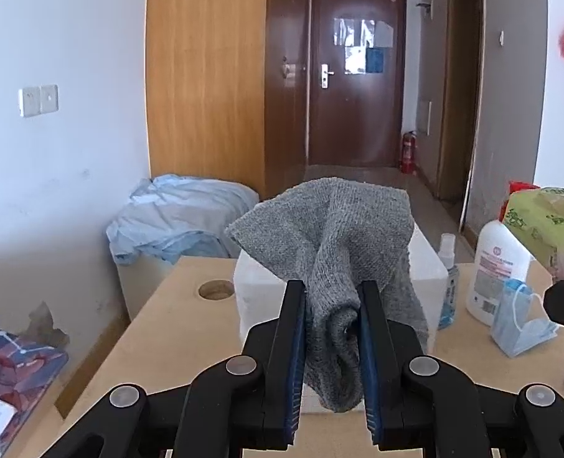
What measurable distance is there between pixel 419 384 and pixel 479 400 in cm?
1.6

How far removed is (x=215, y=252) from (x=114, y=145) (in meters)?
0.63

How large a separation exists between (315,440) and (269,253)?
27.4 centimetres

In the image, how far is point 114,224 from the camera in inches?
56.43

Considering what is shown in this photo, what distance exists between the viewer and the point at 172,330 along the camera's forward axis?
488 mm

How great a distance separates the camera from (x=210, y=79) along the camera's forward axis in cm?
161.9

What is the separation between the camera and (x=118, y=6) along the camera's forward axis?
1.29 meters

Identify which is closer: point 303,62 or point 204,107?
point 204,107

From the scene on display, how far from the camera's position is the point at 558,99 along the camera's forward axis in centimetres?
131.8

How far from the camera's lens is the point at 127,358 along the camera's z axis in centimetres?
43.0

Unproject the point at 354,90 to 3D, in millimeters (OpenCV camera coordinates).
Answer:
(762, -1483, 3872)

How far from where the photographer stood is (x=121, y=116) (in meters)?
1.50

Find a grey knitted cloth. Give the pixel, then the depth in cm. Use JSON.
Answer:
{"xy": [334, 252], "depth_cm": 12.0}

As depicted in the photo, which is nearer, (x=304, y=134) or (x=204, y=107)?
(x=204, y=107)

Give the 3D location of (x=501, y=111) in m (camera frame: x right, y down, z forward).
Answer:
(1.213, -0.641, 1.807)

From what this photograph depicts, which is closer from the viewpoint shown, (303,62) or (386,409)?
(386,409)

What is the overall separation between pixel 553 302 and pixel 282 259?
4.54 inches

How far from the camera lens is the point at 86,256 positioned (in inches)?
52.30
